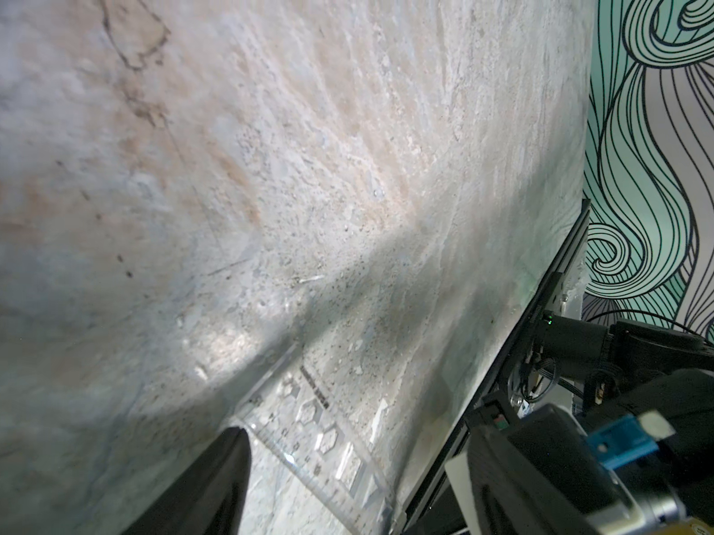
Could you figure out which of pixel <19, 474> and pixel <327, 153> is farther away? pixel <327, 153>
Distance of pixel <23, 208> from the lens? Report lengths in centimetres. 6.3 cm
Find the distance between pixel <327, 153> and pixel <111, 343>. Report lengths in centimetres. 8.8 cm
Depth estimate for pixel <111, 343>, please. Report lengths in centimetres. 7.6 cm
How far away from the viewer does pixel <97, 369> sit? Report lengths in centimetres. 7.5 cm
Estimate the distance from the camera to pixel <188, 235>. Report lengths in centimetres. 8.6 cm
